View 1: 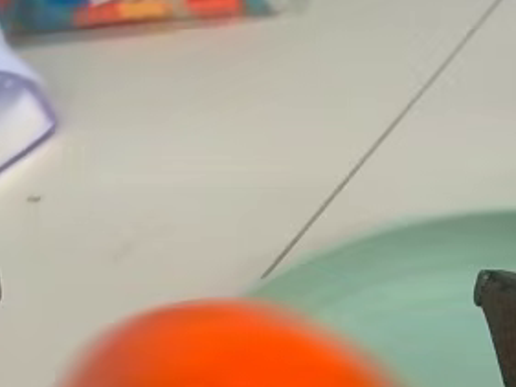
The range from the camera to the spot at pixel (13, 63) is 14.7 inches.
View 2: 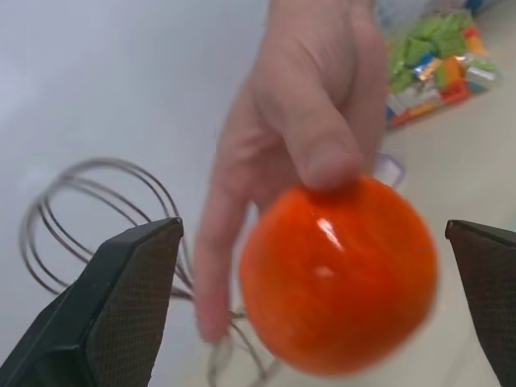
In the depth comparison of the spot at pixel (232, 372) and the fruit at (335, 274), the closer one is the fruit at (335, 274).
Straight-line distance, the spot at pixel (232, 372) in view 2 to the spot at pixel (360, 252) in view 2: 16.2 inches.
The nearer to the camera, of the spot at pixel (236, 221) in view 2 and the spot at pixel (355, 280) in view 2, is the spot at pixel (355, 280) in view 2.
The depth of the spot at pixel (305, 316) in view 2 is 3.9 inches.
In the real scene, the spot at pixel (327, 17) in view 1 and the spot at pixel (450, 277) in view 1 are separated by 8.3 inches, point to point.
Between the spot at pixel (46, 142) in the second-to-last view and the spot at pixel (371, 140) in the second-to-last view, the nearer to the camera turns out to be the spot at pixel (371, 140) in the second-to-last view.
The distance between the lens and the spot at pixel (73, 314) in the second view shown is 2.5 inches.
